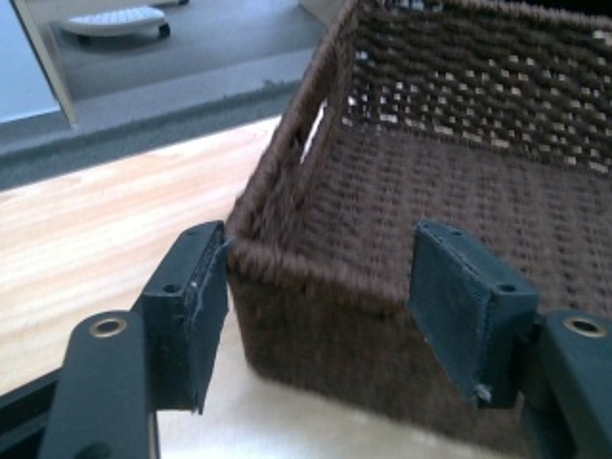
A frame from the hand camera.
Between pixel [134, 251] and pixel [471, 251], how far is it, in millimetres? Number only.
253
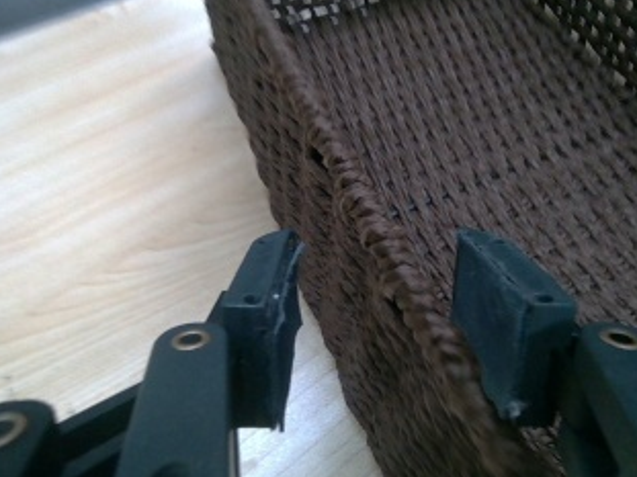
Between pixel [463, 203] and pixel [533, 134], how far is it, in millimetres? Number only.
74
